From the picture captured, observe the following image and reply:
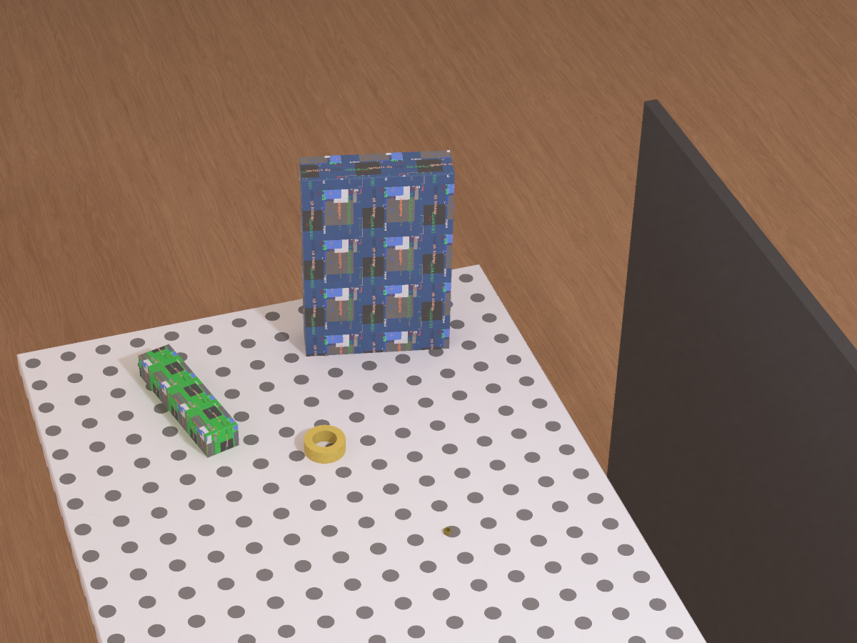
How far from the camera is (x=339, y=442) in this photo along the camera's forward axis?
260.8cm

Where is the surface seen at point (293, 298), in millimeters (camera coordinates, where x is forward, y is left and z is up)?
(3936, 263, 45)

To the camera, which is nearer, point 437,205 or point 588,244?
point 437,205

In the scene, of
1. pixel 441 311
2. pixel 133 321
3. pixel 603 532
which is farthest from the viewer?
pixel 133 321

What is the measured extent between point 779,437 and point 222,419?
2.392ft

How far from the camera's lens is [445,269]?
8.872ft

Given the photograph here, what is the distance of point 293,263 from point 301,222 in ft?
4.471

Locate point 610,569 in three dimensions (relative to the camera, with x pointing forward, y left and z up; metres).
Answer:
(2.465, -0.222, -0.302)

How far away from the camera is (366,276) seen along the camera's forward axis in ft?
8.848

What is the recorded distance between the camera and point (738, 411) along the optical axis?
2770mm

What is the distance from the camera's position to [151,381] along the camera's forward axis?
8.858ft

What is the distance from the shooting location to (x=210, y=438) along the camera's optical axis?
2591mm

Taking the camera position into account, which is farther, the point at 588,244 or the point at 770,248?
the point at 588,244

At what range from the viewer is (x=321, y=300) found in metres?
2.713

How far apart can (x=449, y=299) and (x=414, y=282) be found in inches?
2.28

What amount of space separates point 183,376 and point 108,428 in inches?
4.65

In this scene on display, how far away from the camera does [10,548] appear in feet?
11.127

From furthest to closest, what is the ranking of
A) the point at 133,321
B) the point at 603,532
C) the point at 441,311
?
the point at 133,321
the point at 441,311
the point at 603,532

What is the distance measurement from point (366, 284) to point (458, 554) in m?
0.421

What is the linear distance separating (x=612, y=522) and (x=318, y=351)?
496 mm

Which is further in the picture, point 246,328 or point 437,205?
point 246,328

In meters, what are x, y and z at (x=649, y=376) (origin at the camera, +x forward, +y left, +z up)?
(3.062, -0.334, -0.083)

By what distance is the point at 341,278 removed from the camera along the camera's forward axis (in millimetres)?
2694
